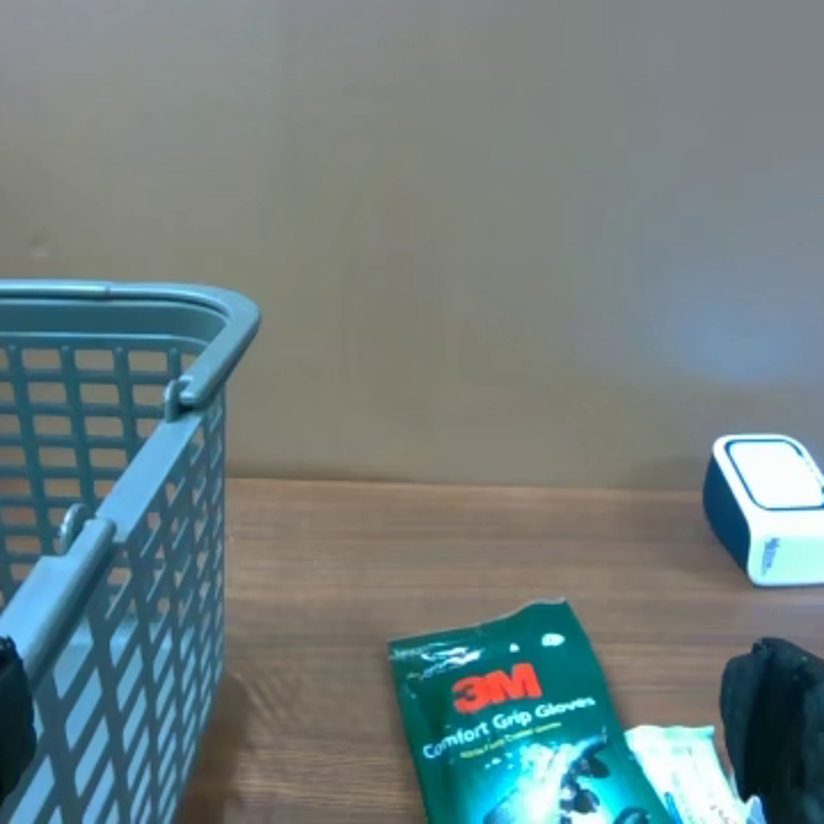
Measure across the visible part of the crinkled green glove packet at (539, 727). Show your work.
Real size ~ 12.8 cm
Endpoints: (415, 759), (615, 709)
Apparent size = sqrt((615 - 415)**2 + (759 - 709)**2) = 206 px
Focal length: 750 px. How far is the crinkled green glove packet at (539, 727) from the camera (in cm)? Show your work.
Distance from the camera = focal length * real size / apparent size = 750 * 12.8 / 206 = 46.6 cm
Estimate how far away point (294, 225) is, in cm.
68.7
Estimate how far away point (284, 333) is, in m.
0.734
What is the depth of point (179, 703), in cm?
37.3
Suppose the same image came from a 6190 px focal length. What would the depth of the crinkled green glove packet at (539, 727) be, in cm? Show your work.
Distance from the camera = focal length * real size / apparent size = 6190 * 12.8 / 206 = 384.6 cm
